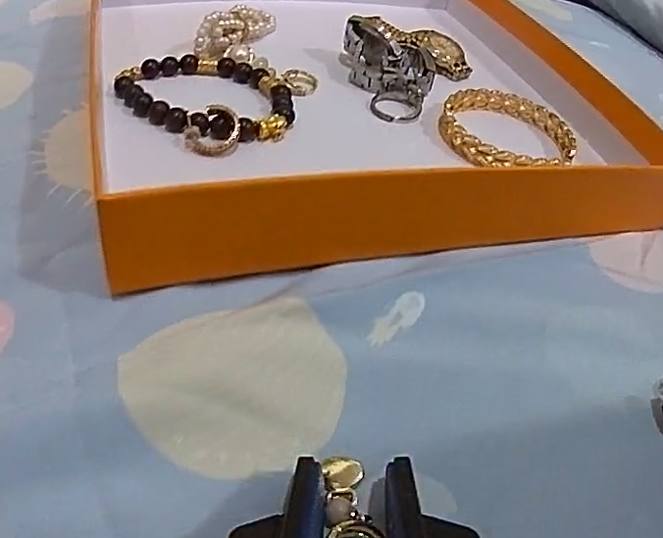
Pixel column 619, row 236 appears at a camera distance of 8 inches.
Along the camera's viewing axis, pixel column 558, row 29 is 14 inches out.
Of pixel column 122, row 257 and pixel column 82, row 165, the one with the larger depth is pixel column 82, row 165.
